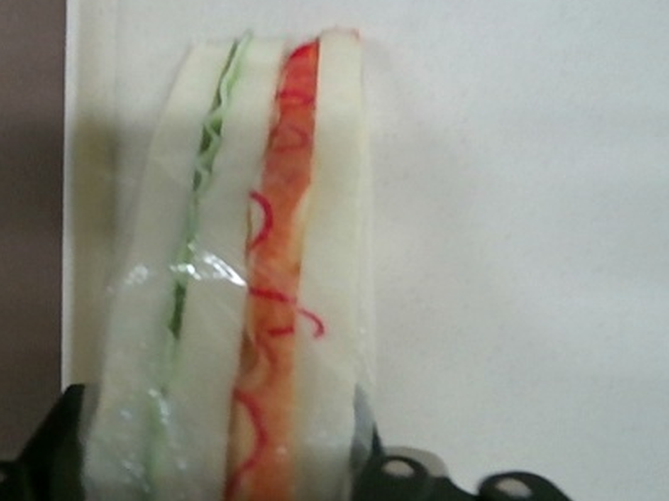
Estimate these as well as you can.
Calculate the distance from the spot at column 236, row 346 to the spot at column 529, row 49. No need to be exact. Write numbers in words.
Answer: twelve centimetres
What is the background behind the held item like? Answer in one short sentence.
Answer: It is a plain whitish surface with a dark brownish-grey area along the left side.
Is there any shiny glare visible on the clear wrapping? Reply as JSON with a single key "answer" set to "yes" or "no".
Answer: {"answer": "yes"}
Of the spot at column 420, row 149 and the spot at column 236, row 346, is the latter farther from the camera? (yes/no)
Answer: no
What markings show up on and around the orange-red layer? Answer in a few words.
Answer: Thin, curved red lines
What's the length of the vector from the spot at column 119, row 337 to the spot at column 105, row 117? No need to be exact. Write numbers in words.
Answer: nine centimetres
